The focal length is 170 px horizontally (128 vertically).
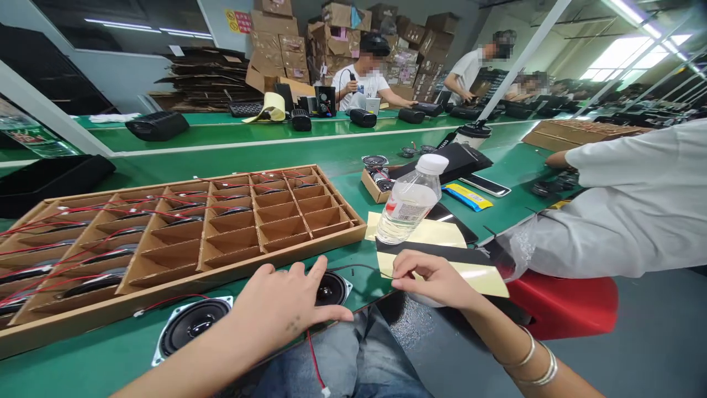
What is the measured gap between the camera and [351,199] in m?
0.452

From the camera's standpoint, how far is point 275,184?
1.269 feet

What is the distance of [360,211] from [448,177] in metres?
0.228

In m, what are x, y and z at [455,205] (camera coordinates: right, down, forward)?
(0.287, 0.023, 0.479)

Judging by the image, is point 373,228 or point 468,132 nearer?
point 373,228

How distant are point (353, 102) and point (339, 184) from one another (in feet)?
4.030

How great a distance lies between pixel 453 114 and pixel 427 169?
1.970m

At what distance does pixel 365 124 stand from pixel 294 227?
100.7cm

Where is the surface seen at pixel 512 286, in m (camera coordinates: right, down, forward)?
(0.526, 0.383, 0.565)

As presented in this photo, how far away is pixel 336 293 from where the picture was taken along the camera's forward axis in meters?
0.236

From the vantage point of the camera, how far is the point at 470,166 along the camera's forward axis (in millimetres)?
368

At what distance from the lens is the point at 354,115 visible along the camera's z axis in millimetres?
1119

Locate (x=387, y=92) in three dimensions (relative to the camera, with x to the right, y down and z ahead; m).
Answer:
(0.321, -1.300, 1.573)

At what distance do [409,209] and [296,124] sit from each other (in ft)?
3.018

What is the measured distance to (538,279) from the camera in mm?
576

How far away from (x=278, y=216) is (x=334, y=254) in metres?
0.147

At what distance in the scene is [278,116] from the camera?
1.037m

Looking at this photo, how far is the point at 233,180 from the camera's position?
1.235 ft

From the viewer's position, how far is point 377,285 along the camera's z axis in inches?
10.66
